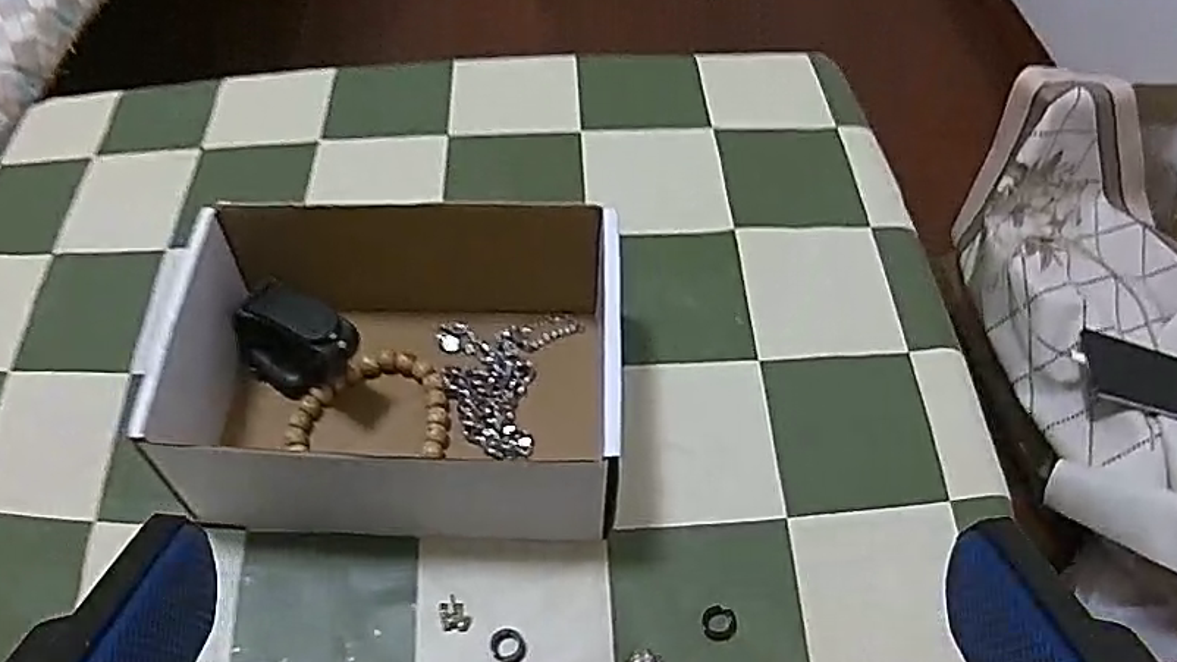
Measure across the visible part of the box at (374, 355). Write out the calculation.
Actual span: about 13.8 cm
Endpoints: (374, 207), (374, 533)
Span in the image = 533 - 207 = 326 px
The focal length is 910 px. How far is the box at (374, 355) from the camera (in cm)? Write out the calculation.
Depth = focal length * actual span / span in the image = 910 * 13.8 / 326 = 38.5 cm
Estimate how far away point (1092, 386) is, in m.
0.67
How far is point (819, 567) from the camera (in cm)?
34.9
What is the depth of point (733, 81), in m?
0.55
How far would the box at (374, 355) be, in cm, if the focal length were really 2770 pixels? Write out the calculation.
Depth = focal length * actual span / span in the image = 2770 * 13.8 / 326 = 117.3 cm
